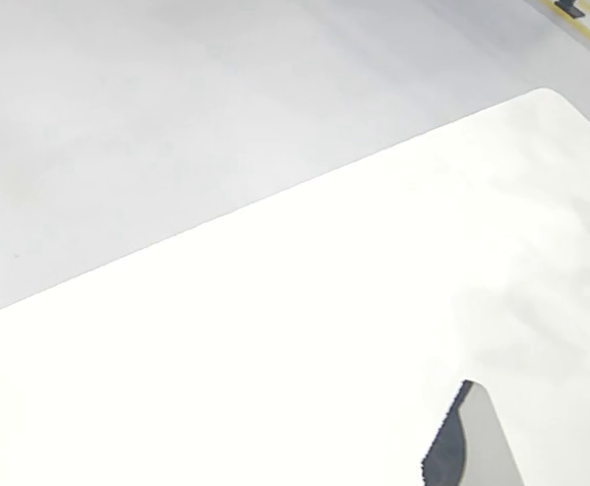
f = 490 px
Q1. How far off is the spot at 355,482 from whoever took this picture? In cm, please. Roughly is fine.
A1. 28 centimeters

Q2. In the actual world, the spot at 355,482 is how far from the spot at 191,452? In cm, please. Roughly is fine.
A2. 10 centimeters

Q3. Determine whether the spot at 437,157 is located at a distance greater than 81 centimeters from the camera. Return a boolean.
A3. false

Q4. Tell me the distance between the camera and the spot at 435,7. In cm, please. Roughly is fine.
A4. 237 centimeters

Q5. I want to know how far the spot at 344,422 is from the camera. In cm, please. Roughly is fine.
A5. 31 centimeters

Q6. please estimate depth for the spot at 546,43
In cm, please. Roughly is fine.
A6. 255 centimeters

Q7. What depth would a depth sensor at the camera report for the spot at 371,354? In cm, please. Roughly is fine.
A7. 35 centimeters

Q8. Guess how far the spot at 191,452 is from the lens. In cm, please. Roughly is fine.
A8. 26 centimeters

